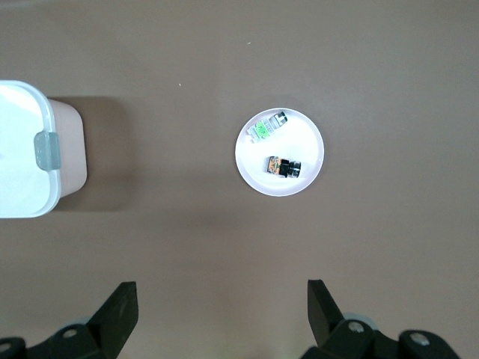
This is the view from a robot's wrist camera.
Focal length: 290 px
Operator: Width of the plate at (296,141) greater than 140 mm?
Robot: Yes.
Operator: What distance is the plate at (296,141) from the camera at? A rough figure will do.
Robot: It's roughly 61 cm from the lens.
